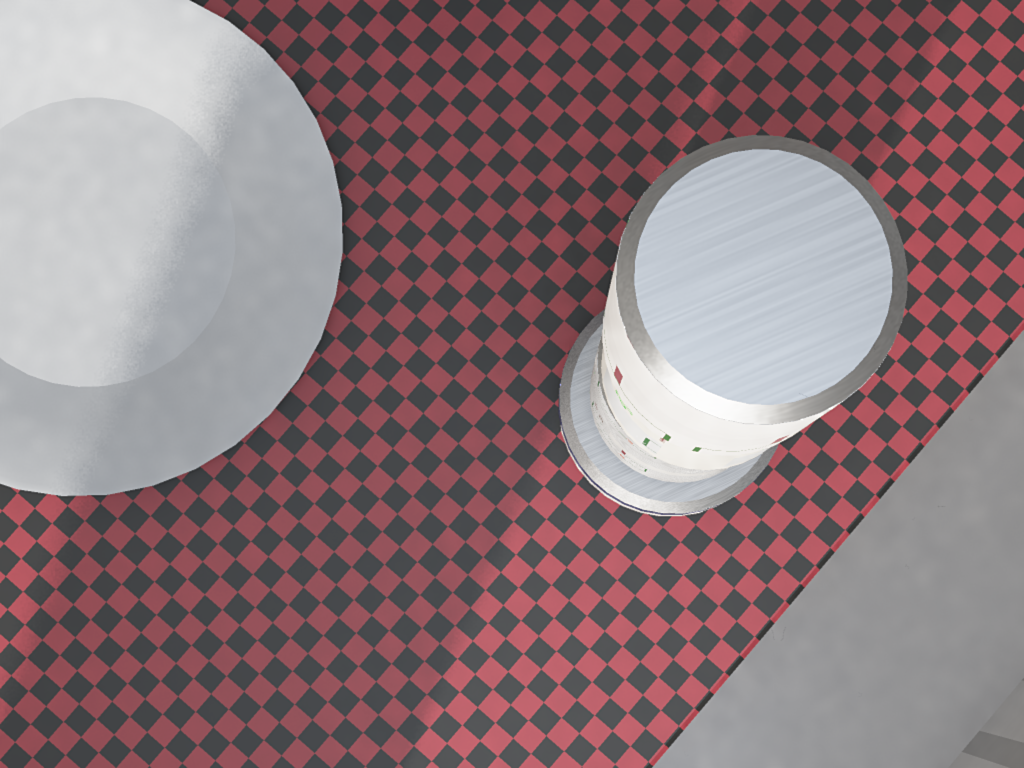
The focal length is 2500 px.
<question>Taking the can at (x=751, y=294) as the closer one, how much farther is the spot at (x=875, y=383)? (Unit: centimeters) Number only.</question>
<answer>40.0</answer>
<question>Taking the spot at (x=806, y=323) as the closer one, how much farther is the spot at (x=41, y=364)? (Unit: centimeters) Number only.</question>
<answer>40.1</answer>
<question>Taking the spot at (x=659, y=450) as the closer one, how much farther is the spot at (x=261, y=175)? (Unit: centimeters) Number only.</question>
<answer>19.5</answer>
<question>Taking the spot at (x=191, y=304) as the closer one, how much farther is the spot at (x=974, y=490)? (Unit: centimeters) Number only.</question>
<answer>60.5</answer>
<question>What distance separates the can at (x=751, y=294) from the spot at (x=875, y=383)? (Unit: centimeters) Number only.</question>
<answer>41.0</answer>
